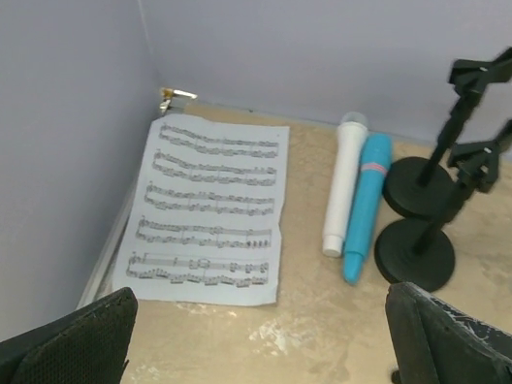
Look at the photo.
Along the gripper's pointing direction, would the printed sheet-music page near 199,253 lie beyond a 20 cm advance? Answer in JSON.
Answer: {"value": true}
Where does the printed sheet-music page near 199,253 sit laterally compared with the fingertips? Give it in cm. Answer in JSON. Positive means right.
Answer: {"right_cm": -11.0}
